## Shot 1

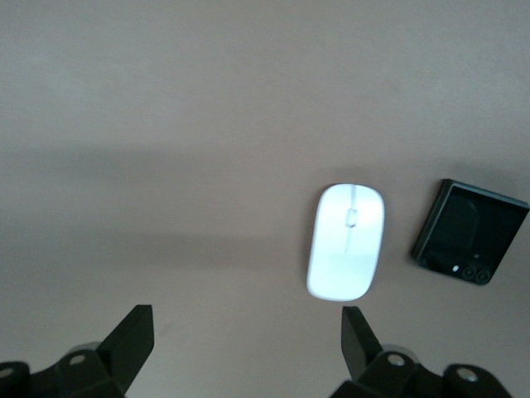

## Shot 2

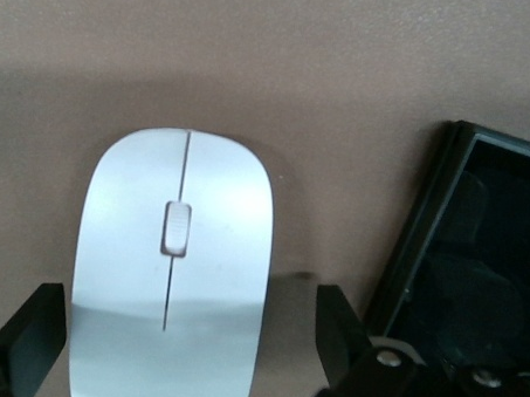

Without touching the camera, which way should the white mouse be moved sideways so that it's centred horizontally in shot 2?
Right
